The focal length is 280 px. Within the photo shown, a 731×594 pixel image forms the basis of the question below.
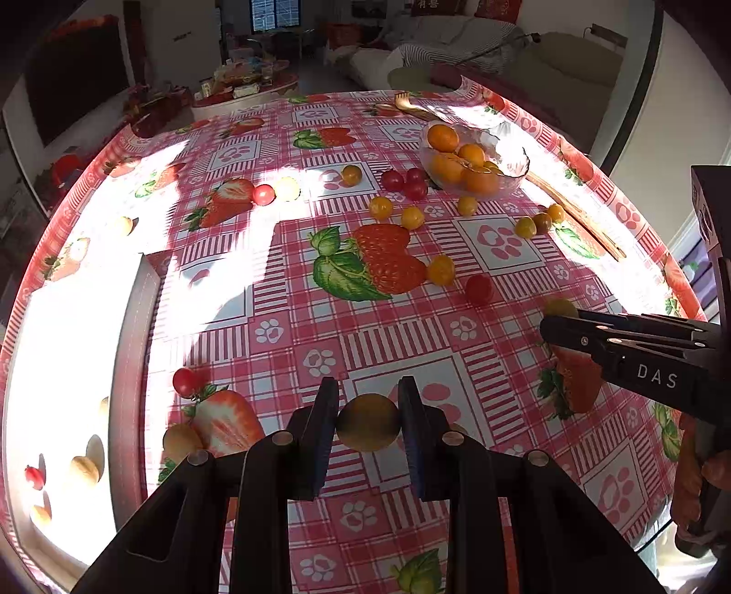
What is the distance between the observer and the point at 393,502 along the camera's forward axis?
4.96 inches

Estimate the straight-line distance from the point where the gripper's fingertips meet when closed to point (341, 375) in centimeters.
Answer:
3.8

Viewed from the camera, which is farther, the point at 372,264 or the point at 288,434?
the point at 372,264

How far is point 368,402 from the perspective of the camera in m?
0.11

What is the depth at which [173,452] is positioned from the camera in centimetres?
11.4

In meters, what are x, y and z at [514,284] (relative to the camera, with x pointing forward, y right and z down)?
(0.208, 0.119, -0.022)

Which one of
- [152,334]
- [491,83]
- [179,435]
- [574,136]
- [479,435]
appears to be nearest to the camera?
[179,435]

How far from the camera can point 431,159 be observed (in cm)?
25.2

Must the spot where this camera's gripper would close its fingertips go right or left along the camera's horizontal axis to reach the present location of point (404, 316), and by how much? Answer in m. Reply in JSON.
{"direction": "right", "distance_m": 0.024}

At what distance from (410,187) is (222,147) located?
0.992 ft

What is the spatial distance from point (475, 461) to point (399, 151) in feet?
1.16

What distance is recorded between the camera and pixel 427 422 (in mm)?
80

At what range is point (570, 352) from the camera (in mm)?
176

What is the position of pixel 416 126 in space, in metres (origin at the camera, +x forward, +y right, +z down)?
(0.374, 0.077, -0.296)

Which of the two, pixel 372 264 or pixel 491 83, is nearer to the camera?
pixel 372 264

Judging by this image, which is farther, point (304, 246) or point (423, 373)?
point (304, 246)

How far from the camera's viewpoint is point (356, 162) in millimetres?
296

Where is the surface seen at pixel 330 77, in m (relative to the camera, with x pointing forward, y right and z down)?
(2.311, -0.426, -2.611)

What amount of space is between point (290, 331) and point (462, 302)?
0.12 metres

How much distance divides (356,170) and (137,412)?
0.921ft

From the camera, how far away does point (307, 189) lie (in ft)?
0.86

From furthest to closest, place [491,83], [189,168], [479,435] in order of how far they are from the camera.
[491,83]
[189,168]
[479,435]

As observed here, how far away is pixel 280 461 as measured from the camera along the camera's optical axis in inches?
2.43

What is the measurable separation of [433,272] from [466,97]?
1.854 feet

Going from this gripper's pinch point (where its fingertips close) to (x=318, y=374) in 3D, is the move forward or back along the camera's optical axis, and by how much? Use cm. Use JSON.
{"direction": "forward", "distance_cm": 3.4}

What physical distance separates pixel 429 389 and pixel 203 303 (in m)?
0.17

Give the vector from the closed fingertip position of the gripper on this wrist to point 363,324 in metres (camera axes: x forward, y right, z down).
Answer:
(0.053, -0.003, -0.027)
